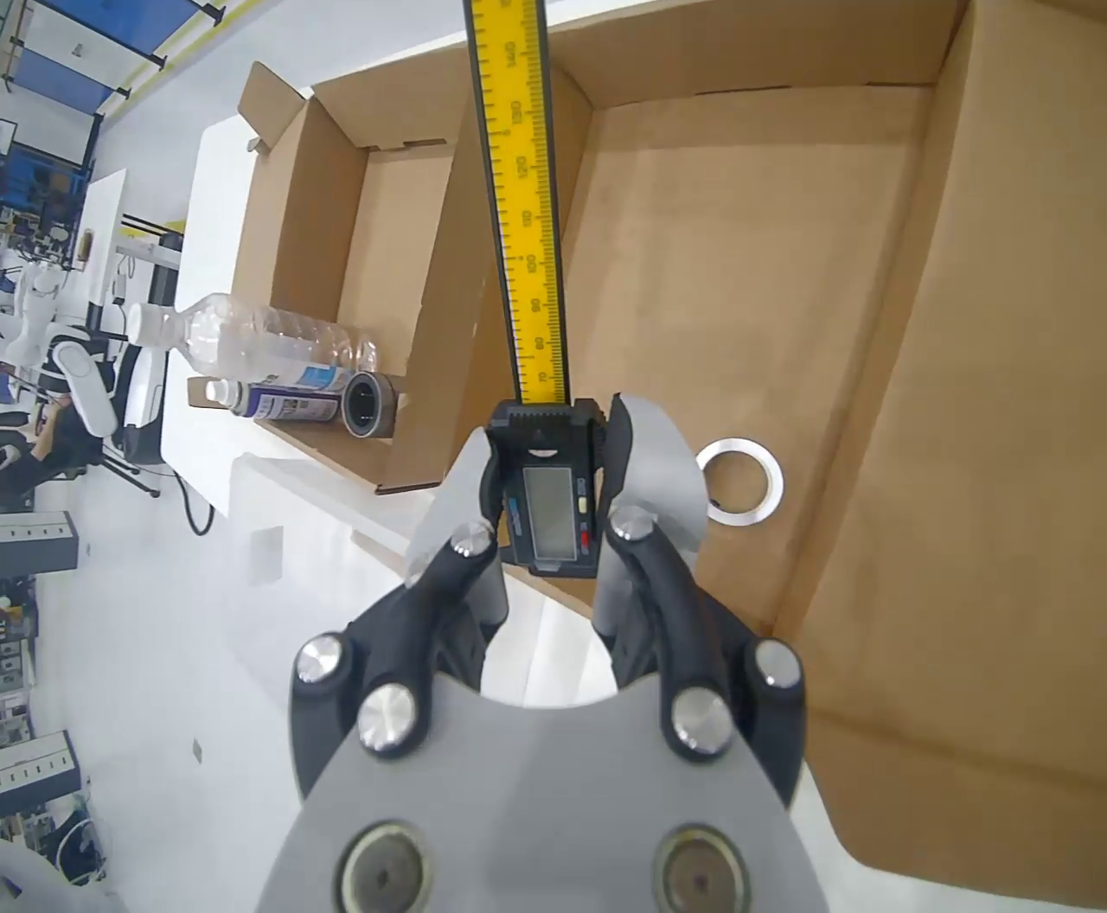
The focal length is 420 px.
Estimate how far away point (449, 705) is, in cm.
6.0
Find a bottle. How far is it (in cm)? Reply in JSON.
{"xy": [228, 337], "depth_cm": 29.4}
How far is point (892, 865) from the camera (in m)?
0.161
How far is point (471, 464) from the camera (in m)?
0.109
